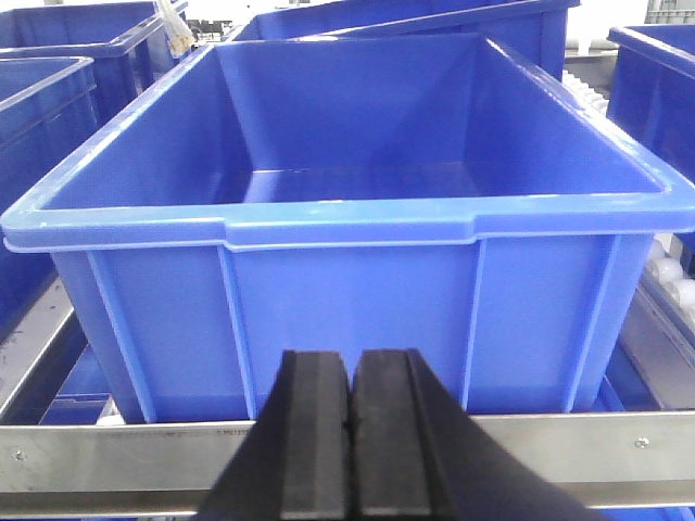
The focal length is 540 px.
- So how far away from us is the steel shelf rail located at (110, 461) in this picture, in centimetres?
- It's 34.5 centimetres away.
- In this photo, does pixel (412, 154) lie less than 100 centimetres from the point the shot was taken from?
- yes
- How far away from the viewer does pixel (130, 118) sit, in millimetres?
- Pixel (130, 118) sits about 413 millimetres away.
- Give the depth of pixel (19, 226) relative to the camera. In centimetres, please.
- 26.7 centimetres or so.
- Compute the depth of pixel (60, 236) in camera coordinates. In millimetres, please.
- Roughly 267 millimetres from the viewpoint.
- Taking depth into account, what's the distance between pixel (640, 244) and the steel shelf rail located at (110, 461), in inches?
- I'd say 13.3 inches.
